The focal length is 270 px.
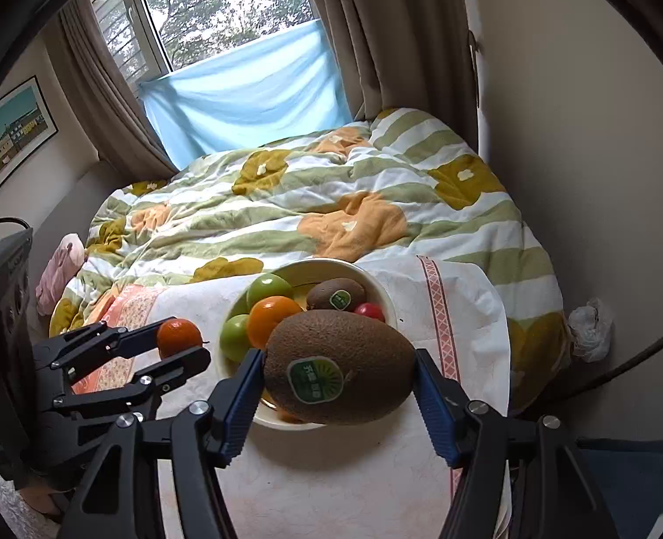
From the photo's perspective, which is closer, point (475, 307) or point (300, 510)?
point (300, 510)

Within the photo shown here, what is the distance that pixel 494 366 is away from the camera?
0.680 ft

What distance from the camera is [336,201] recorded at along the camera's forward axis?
0.749 metres

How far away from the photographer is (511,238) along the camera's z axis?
47.3cm

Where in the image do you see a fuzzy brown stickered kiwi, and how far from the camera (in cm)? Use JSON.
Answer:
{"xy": [340, 371], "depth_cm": 9.0}

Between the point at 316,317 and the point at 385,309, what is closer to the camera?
the point at 316,317

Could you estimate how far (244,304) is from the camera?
318 mm

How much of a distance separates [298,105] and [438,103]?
71.6 centimetres

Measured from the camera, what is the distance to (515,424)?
6.2cm

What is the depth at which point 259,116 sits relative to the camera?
1.280 m

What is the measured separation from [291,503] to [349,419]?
0.187 metres

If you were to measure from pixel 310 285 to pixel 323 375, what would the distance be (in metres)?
0.248

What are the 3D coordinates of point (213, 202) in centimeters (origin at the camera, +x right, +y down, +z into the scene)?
(-44.8, -26.0, 93.4)

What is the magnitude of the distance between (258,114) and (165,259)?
942 millimetres

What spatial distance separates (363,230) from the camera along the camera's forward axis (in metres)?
0.639

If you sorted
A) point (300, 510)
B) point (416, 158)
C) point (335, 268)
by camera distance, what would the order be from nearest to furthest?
point (300, 510) → point (335, 268) → point (416, 158)

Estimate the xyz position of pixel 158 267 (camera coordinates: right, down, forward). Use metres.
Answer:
(-0.618, -0.014, 0.821)

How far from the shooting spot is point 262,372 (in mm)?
108
